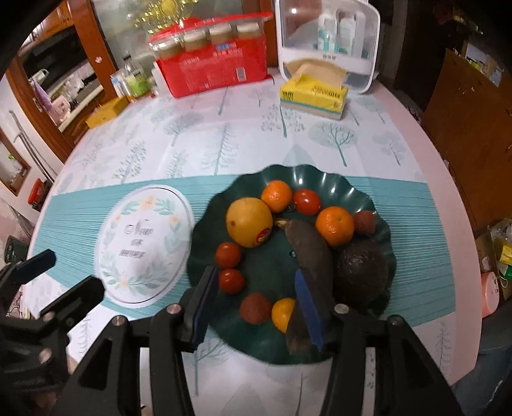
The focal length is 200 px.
**The dark green scalloped plate at pixel (298, 170) doesn't move, so does the small orange fruit at pixel (283, 314) have to travel farther from the camera or closer to the camera to get to it?**
farther

**The spot occupied by the dark banana at pixel (312, 253) is where the small orange fruit at pixel (283, 314) needs to end up; what move in the camera's left/right, up/down and forward/back directions gets it there? (Unit: m)**
right: 0.029 m; up: 0.057 m; forward: 0.015 m

**Answer down or up: on screen, which way is the red bumpy fruit at pixel (256, 308) from the large yellow citrus?**
down

**Looking at this image, is the avocado placed to the right or the left of the large yellow citrus?**
right

**Ignoring left and right, is the dark green scalloped plate at pixel (298, 170) up or down from the dark banana in the picture?**
up

**Left or right: which way does the red bumpy fruit at pixel (256, 308) travel to reach the avocado in this shot?**
right

**To be placed on the dark green scalloped plate at pixel (298, 170), does the avocado have to go down or up in the frame?**
up

**If the gripper fingers can only open to 0.02 m, is the large yellow citrus narrow enough to fit between them? Yes or no?**
no

